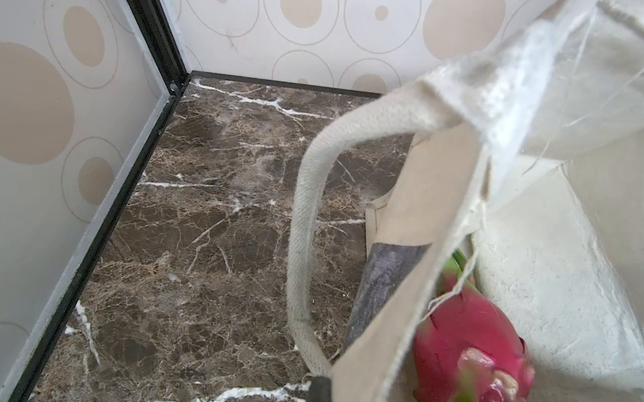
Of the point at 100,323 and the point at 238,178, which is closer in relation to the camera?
the point at 100,323

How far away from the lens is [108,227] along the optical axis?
361mm

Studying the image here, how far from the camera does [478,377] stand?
0.19 m

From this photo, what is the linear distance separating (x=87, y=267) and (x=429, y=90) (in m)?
0.40

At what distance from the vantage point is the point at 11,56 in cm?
30.2

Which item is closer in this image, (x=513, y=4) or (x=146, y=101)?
(x=513, y=4)

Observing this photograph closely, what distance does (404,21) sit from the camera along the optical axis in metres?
0.44

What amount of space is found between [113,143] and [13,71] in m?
0.14

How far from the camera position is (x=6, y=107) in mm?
300

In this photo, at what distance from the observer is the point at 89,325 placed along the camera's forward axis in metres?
0.30

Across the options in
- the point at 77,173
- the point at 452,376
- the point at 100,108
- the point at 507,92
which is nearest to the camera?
the point at 507,92

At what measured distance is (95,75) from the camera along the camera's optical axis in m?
0.40

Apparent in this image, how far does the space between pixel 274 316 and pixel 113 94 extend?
1.173 ft

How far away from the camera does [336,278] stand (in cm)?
32.9

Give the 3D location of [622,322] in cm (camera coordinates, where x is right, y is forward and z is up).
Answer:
(23.2, 22.2, -8.8)

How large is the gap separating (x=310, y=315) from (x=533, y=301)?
21.1cm

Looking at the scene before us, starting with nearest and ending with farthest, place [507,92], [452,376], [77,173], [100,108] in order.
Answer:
[507,92]
[452,376]
[77,173]
[100,108]

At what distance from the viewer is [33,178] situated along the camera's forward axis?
1.082 feet

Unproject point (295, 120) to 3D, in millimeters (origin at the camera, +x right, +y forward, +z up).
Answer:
(-38, 455, 107)

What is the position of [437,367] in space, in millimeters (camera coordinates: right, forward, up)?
(85, 213, -114)

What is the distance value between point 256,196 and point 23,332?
275 mm

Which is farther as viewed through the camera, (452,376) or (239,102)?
(239,102)

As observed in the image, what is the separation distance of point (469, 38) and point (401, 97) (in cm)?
45.2
